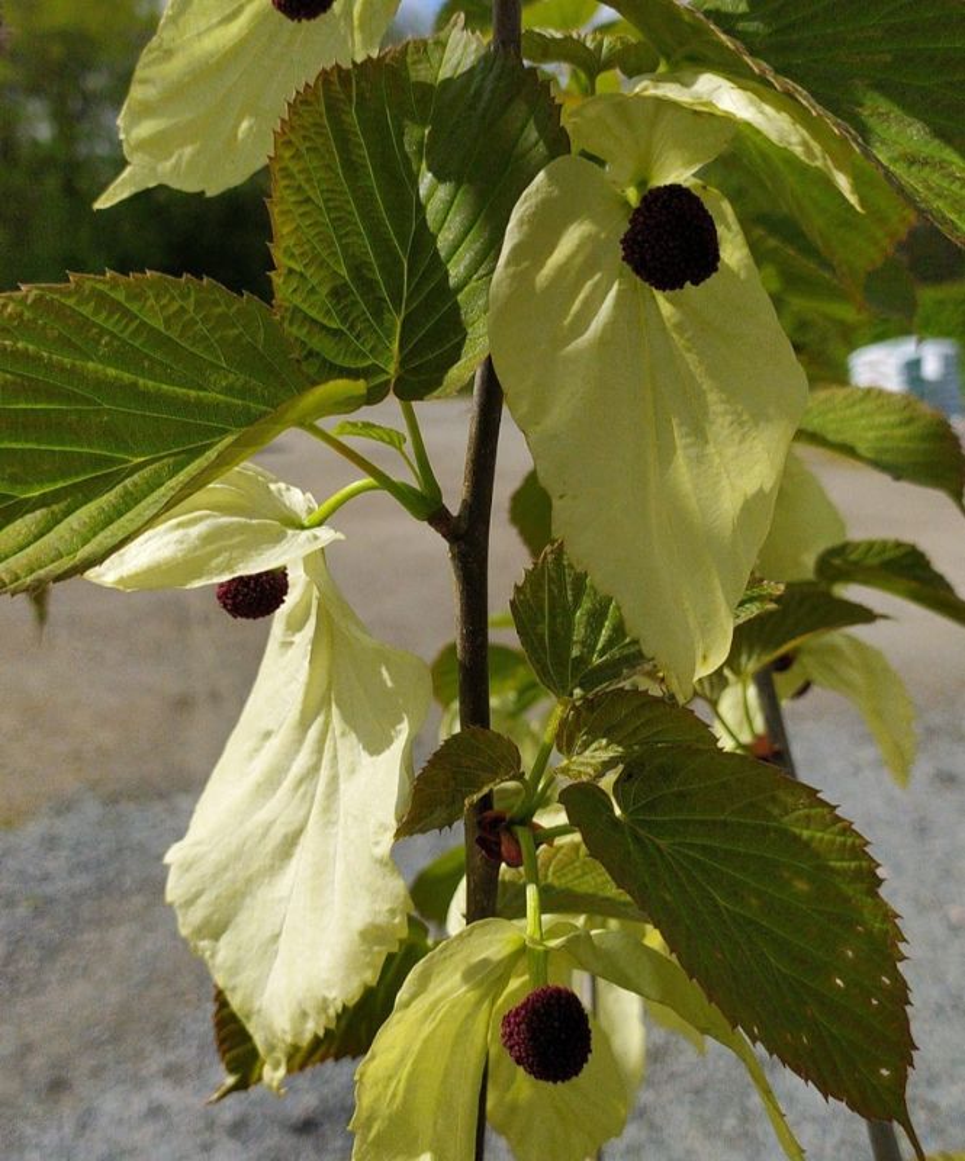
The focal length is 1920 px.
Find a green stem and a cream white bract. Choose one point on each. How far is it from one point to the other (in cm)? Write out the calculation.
Green stem: pixel (533, 907), depth: about 41.0 cm
Cream white bract: pixel (289, 775), depth: about 43.1 cm
Offset across the image: about 6.0 cm
Depth offset = 43.1 - 41.0 = 2.1 cm
Straight-line distance = sqrt(offset across the image^2 + depth offset^2) = sqrt(6.0^2 + 2.1^2) = 6.4 cm
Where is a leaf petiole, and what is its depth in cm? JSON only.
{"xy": [378, 475], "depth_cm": 40.9}
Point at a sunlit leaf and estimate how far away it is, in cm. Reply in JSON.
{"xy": [402, 208], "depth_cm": 37.0}
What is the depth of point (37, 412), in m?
0.349
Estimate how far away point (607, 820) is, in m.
0.403
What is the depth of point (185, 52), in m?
0.434
